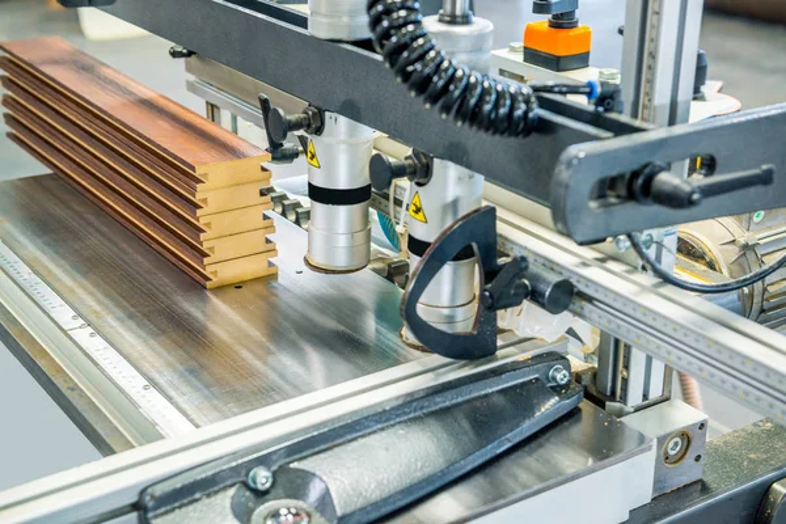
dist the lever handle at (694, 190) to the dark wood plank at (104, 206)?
approx. 90cm
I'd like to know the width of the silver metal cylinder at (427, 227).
approx. 6cm
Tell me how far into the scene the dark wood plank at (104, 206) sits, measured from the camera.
approx. 195cm
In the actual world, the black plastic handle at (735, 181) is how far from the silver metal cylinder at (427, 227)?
approx. 34cm
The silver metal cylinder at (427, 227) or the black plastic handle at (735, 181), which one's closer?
the black plastic handle
